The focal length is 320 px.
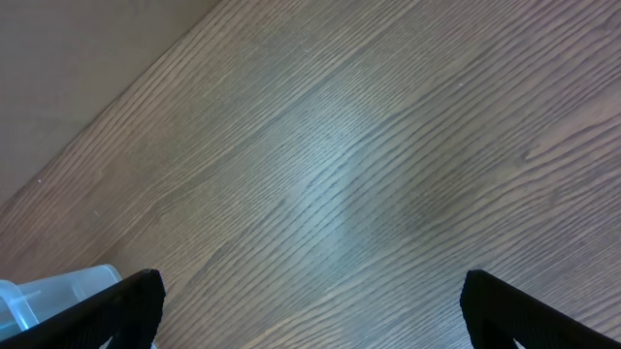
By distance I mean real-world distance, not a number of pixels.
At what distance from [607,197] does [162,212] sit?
514mm

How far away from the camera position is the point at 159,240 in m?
0.425

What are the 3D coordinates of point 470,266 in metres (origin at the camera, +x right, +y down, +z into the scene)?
(0.179, 0.103, 0.346)

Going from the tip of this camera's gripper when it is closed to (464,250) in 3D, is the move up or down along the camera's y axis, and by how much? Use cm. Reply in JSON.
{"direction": "down", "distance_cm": 5.1}

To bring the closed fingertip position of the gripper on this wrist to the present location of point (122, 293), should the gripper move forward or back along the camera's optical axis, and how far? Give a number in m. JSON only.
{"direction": "back", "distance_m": 0.018}

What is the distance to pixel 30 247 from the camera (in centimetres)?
47.0

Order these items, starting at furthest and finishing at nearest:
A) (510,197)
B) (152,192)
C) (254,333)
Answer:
(152,192) → (254,333) → (510,197)

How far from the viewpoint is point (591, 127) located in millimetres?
320

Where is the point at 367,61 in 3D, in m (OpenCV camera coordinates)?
(0.070, -0.131, 0.367)

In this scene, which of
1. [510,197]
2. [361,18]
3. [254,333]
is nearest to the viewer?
[510,197]

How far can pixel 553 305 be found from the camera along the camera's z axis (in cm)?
32.9

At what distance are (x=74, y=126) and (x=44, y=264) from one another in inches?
8.47

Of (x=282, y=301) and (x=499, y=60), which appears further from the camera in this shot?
(x=282, y=301)

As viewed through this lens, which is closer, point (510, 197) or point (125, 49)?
point (510, 197)

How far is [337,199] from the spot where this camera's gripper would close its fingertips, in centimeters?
28.3

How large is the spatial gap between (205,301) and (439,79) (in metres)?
0.398

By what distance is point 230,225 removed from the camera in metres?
0.404

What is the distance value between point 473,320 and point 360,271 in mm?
292

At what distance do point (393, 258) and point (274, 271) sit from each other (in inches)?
5.75

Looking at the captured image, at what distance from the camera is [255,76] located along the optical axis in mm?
396

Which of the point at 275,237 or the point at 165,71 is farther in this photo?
the point at 165,71

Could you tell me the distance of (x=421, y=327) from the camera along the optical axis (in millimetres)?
357

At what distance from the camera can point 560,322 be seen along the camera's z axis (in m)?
0.062

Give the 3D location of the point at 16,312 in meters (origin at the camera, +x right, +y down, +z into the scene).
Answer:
(-0.284, 0.136, 0.305)

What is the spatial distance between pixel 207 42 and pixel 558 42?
1.323ft

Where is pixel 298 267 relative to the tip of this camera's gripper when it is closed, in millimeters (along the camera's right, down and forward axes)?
(-11, 80, 291)

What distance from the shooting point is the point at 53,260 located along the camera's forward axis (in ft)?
1.515
